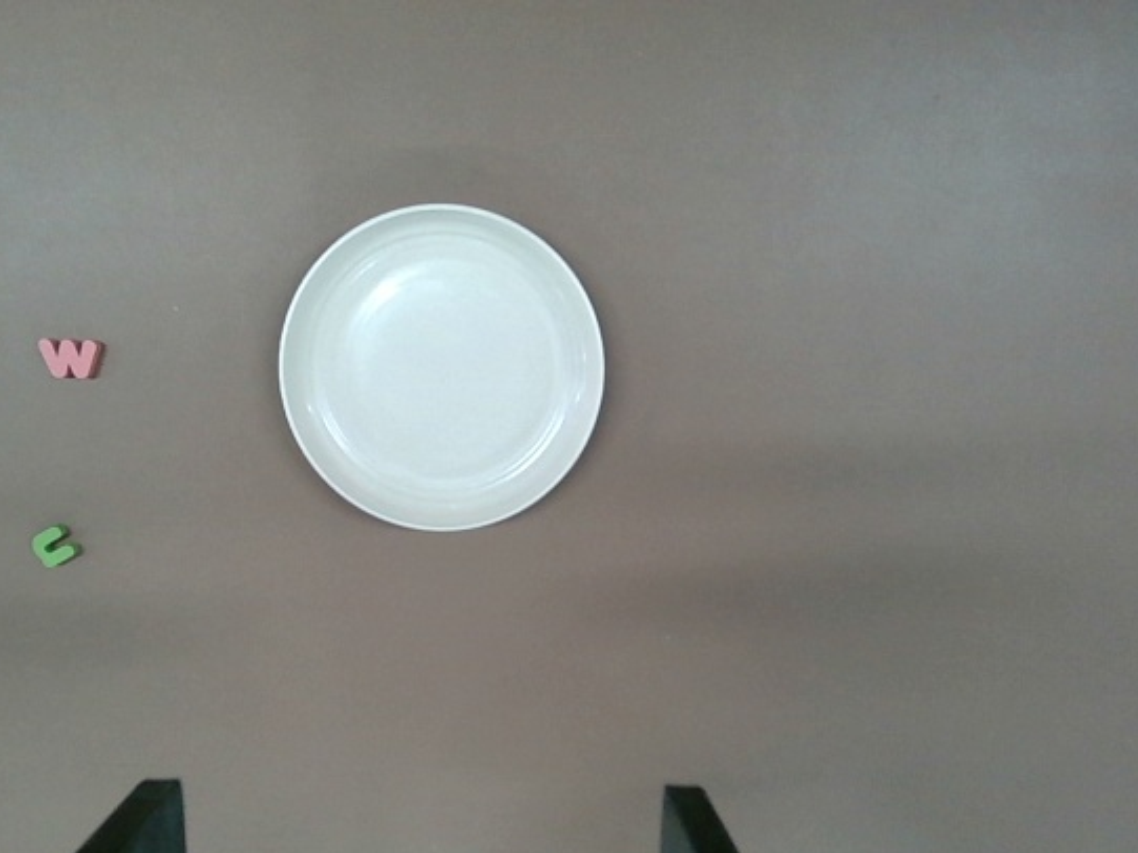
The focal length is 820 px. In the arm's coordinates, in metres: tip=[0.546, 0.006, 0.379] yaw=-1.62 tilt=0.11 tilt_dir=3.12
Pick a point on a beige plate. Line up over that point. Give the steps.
Beige plate: at (439, 366)
Spot straight below the gripper: (459, 466)
Gap right in the image ≈ -0.012 m
Gap up in the image ≈ 0.065 m
Image right, in the arm's axes = (cos(yaw), sin(yaw)) = (cos(-1.62), sin(-1.62)) = (-0.049, -0.999)
Image up, in the arm's axes = (-sin(yaw), cos(yaw)) = (0.999, -0.049)
Move = gap right · image right + gap up · image up = -0.012 · (-0.049, -0.999) + 0.065 · (0.999, -0.049) = (0.066, 0.009) m
New position = tip + move = (0.546, 0.006) + (0.066, 0.009) = (0.612, 0.015) m
Length of the move = √(0.066² + 0.009²) = 0.067 m
Lined up to begin with (within 0.02 m)? 0.067 ≥ 0.02, so no
